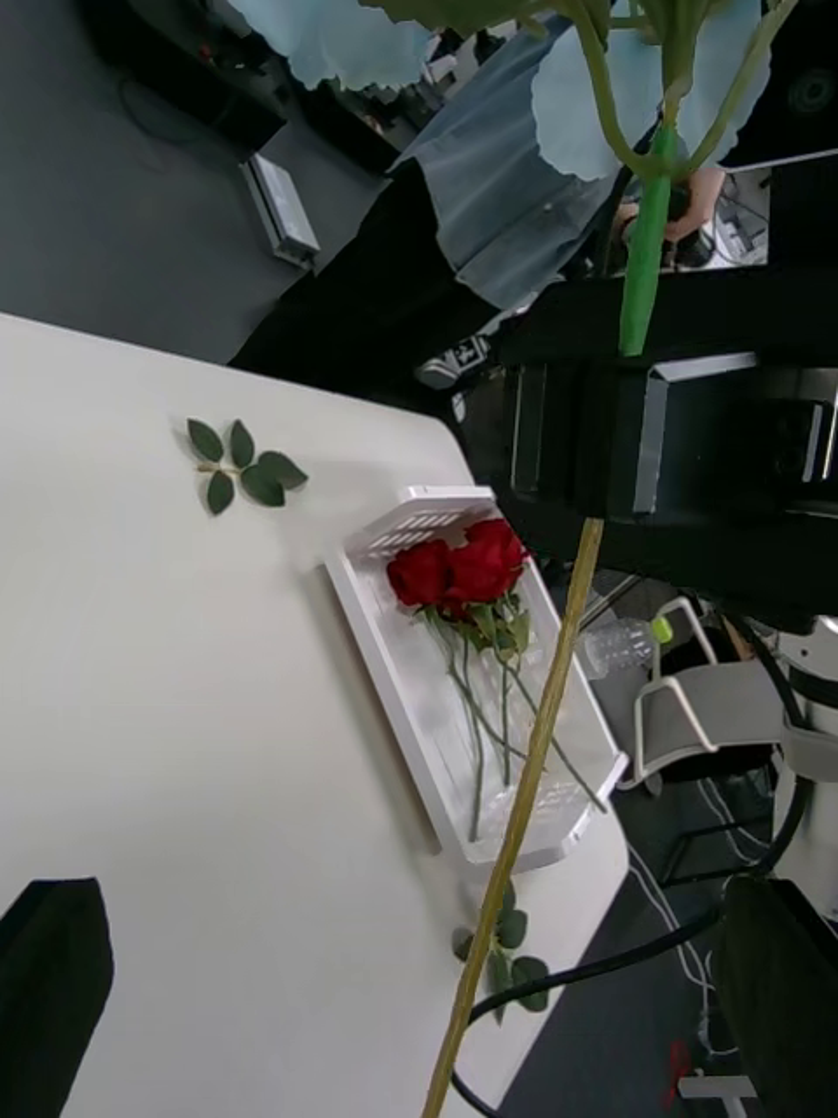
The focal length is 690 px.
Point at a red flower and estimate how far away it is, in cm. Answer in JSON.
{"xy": [423, 572], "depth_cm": 73.4}
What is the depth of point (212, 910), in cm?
44.6
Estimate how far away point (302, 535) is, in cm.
68.7
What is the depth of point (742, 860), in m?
3.515
